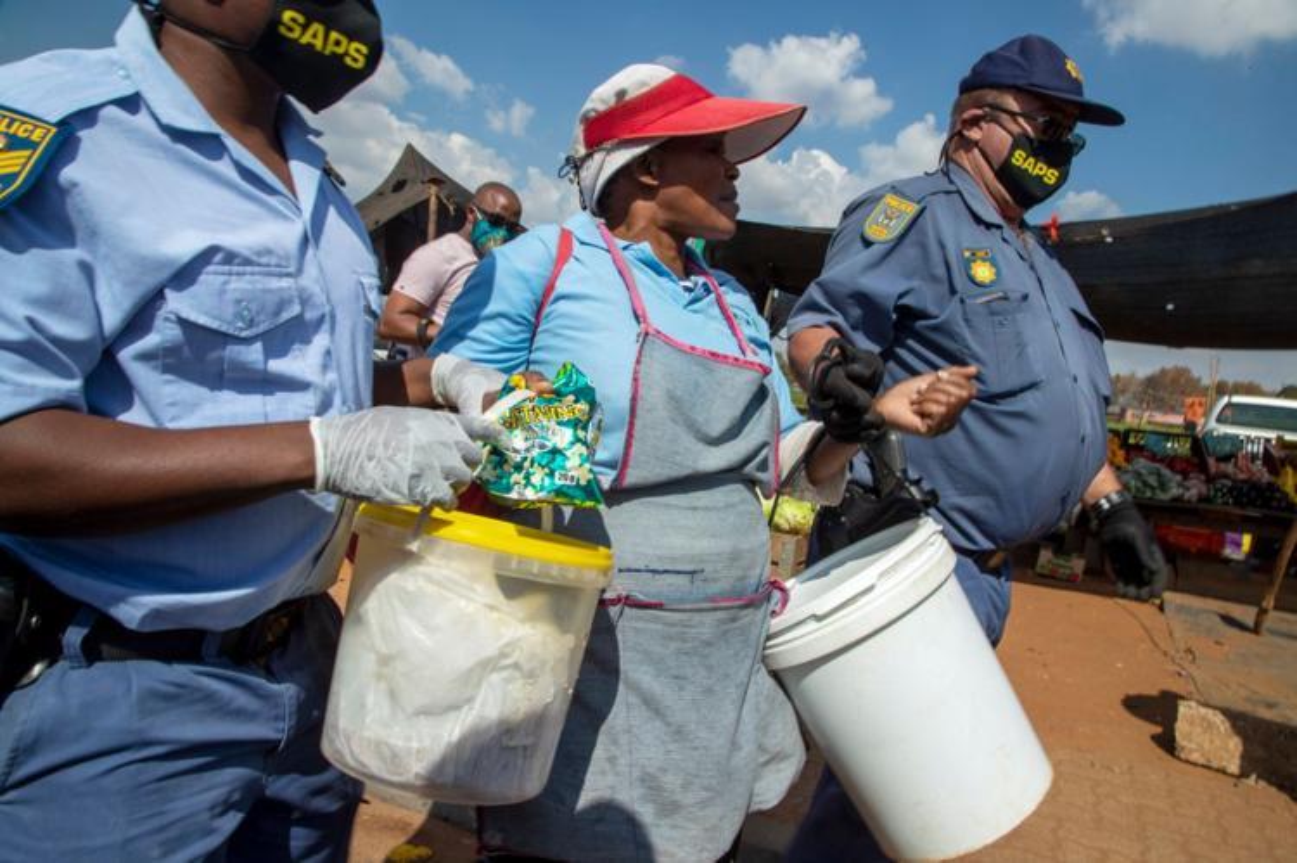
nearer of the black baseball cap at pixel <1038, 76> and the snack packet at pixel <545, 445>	the snack packet
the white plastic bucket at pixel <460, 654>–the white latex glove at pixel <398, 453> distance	0.17 meters
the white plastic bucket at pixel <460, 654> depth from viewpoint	0.77 meters
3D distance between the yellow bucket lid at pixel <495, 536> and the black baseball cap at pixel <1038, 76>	1.21 meters
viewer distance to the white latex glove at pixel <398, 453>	0.75 meters
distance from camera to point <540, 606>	0.81 meters
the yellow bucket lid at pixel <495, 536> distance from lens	0.78 meters
